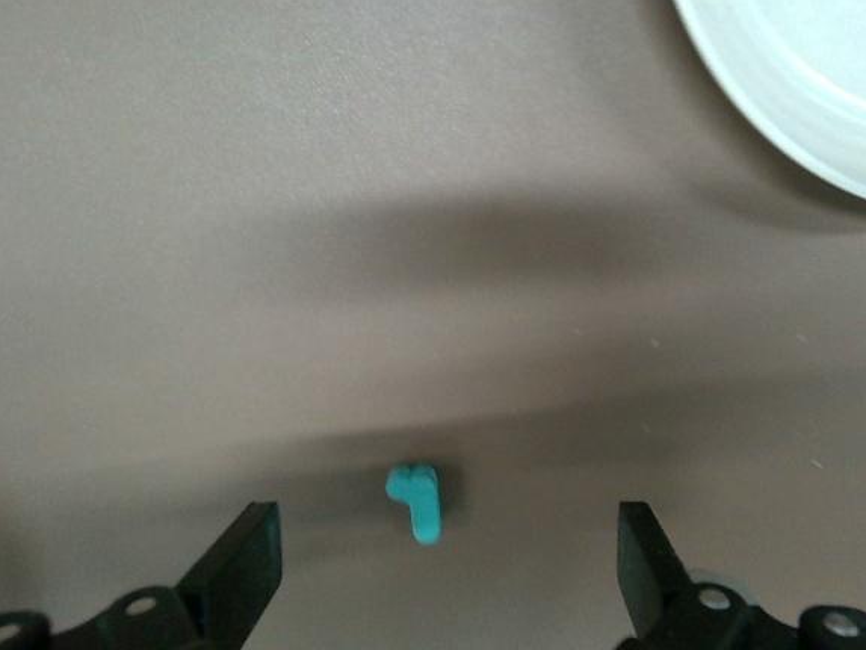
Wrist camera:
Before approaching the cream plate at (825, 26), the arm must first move 10.9 centimetres right and 13.9 centimetres up.
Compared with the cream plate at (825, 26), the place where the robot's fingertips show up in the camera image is lower.
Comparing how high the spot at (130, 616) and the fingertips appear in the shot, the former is lower.
